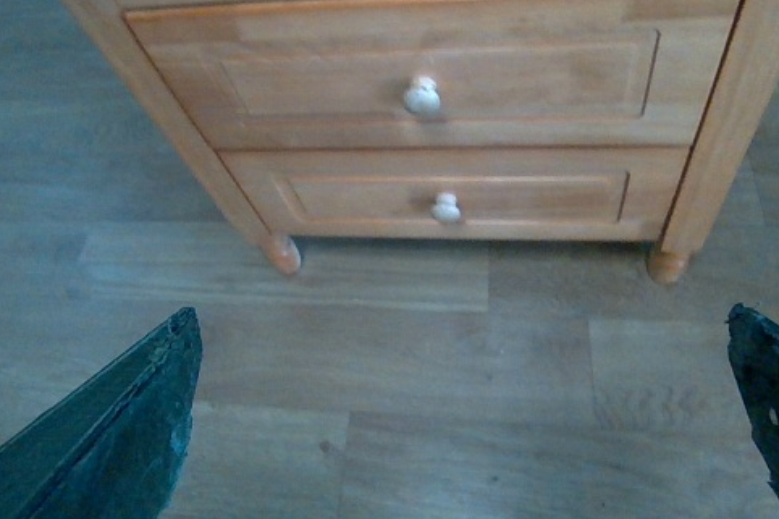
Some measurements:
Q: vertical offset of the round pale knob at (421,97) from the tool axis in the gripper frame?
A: down by 9.2 cm
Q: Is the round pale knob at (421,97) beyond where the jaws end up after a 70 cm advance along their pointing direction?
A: nope
